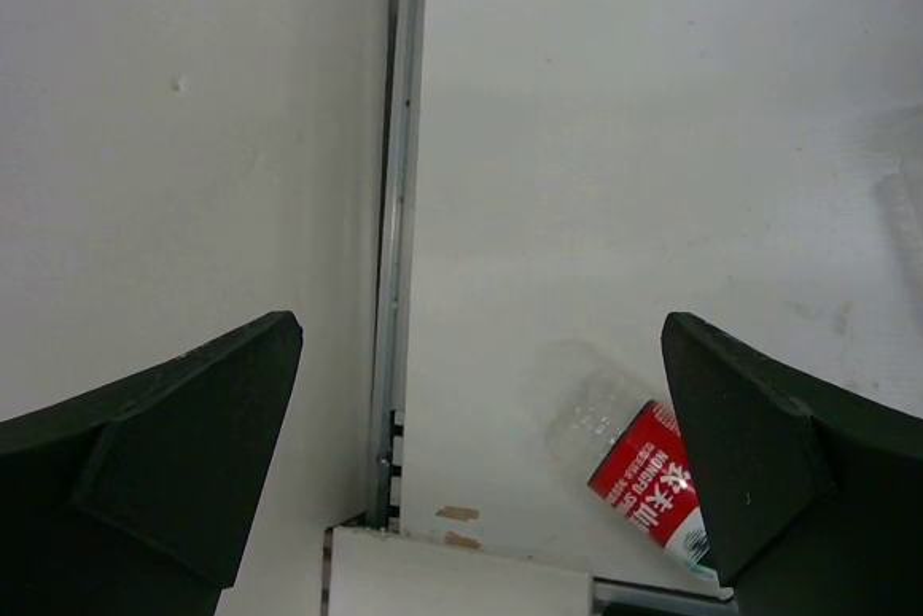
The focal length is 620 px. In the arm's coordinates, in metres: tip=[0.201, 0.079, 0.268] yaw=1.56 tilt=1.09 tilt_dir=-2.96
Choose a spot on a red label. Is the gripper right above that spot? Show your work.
Red label: at (642, 479)
Spot straight below the gripper: (653, 348)
Error right in the image ≈ 0.000 m
Error up in the image ≈ -0.069 m
Image right, in the arm's axes = (cos(yaw), sin(yaw)) = (cos(1.56), sin(1.56)) = (0.011, 1.000)
Image up, in the arm's axes = (-sin(yaw), cos(yaw)) = (-1.000, 0.011)
Move = error right × image right + error up × image up = 0.000 × (0.011, 1.000) + (-0.069) × (-1.000, 0.011) = (0.069, -0.001) m
New position = tip + move = (0.201, 0.079) + (0.069, -0.001) = (0.270, 0.078) m
Distance to move = √(0.069² + (-0.001)²) = 0.069 m
Lined up (within 0.02 m)? 0.069 ≥ 0.02, so no
